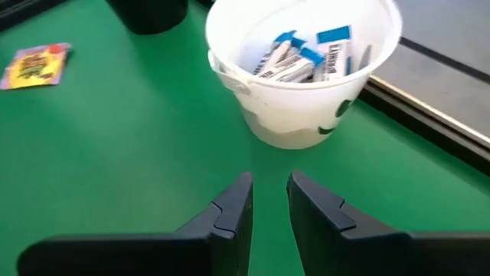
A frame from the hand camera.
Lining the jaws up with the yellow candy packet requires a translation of 32.2cm left and 2.4cm up.
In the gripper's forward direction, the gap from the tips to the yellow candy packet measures 27.2cm.
